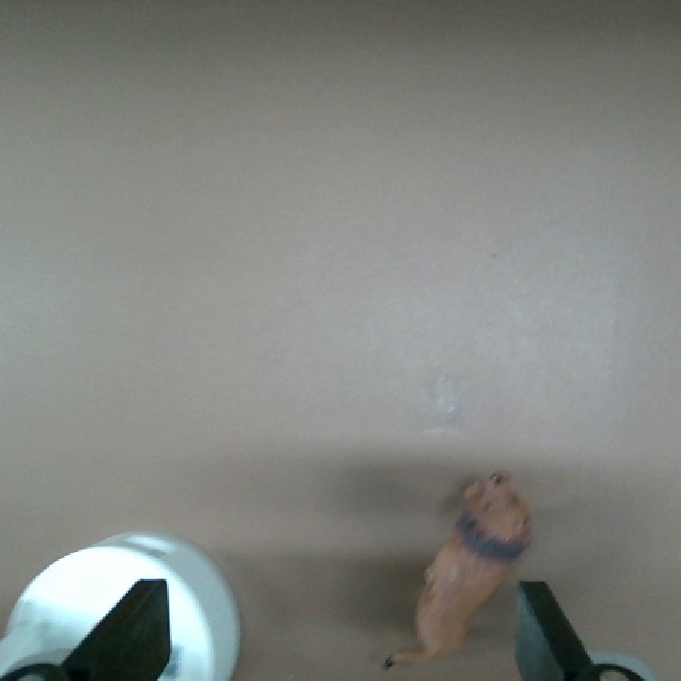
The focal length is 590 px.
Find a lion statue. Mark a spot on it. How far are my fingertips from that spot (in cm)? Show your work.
Where the fingertips would meet: at (344, 594), depth ≈ 16.4 cm
Lion statue: at (478, 585), depth ≈ 27.8 cm
Forward = object depth - fingertip depth = 27.8 - 16.4 = 11.4 cm
Right of the fingertips ≈ 5.6 cm
Down from the fingertips ≈ 3.9 cm
Straight-line distance = √(forward² + right² + down²) = √(11.4² + 5.6² + 3.9²) = 13.3 cm
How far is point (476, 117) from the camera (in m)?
0.324
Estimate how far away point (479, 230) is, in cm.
32.3
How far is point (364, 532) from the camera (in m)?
0.329
